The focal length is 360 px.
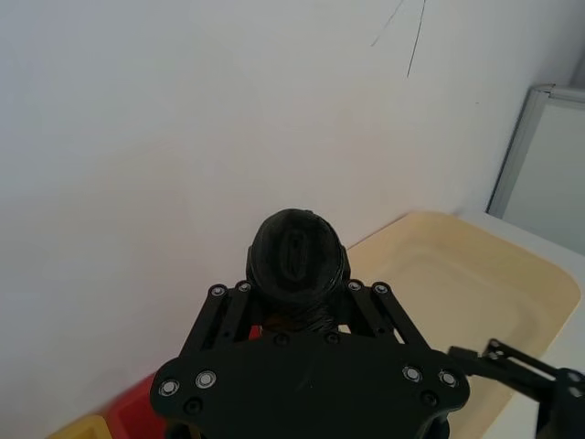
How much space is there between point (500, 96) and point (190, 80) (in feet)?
2.01

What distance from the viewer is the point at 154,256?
305mm

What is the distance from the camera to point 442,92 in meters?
0.50

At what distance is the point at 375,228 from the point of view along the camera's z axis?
54.3cm

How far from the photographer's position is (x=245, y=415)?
0.10 meters

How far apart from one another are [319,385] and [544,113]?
87.0 centimetres

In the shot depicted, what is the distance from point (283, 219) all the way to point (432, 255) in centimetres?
51.4

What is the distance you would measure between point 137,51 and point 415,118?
0.37 m

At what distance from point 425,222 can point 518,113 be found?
0.37m

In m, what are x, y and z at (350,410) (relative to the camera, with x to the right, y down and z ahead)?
(0.015, 0.053, 0.097)

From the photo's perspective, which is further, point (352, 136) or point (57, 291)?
point (352, 136)

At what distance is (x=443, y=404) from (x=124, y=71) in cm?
23.6

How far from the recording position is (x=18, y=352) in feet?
0.85

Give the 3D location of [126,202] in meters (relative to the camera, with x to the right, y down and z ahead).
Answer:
(-0.126, -0.009, 0.269)

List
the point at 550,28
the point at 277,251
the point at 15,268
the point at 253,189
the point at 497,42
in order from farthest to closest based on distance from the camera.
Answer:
the point at 550,28 → the point at 497,42 → the point at 253,189 → the point at 15,268 → the point at 277,251

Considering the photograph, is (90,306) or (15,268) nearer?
(15,268)

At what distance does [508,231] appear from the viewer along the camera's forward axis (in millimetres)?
748

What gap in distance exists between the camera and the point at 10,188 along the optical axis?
0.706 feet

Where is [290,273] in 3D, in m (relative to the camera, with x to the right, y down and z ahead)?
(-0.002, 0.026, 0.157)

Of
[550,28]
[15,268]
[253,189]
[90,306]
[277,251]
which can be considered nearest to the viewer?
[277,251]

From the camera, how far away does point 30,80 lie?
192 millimetres

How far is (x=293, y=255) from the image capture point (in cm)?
15.9

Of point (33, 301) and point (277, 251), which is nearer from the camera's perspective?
point (277, 251)
